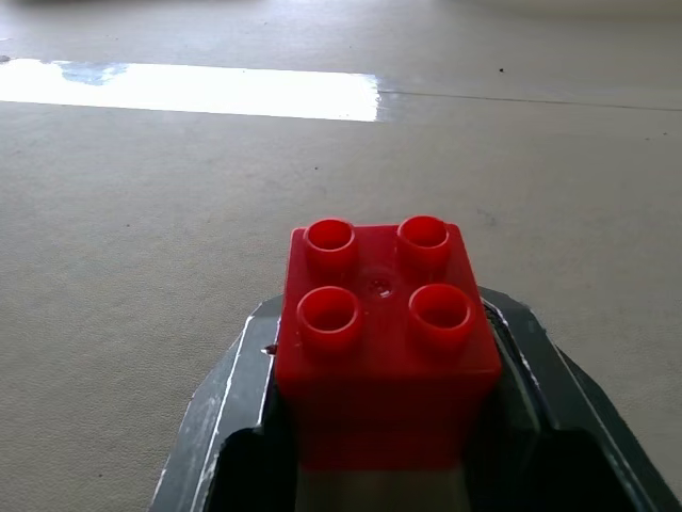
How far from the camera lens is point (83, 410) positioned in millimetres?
92

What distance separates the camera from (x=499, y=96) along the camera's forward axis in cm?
20.2

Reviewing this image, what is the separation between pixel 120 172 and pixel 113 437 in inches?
4.35

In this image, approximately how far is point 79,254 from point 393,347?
11.1cm

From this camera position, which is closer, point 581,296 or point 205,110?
point 581,296

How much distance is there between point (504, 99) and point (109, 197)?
0.177m

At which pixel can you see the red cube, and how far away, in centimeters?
(384, 330), 6.4 centimeters

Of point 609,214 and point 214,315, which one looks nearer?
point 214,315

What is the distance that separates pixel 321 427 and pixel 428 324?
0.024 meters

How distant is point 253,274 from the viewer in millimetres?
120

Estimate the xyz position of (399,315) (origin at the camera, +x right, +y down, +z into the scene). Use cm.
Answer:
(1.0, 0.9, 6.6)

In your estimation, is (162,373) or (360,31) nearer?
(162,373)

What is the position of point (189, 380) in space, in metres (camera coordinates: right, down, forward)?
(-0.033, 0.028, 0.097)

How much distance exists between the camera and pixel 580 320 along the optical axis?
105 mm

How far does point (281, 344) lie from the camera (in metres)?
0.064

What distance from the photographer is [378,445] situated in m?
0.070

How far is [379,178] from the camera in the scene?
154 mm

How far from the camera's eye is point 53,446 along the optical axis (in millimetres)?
87
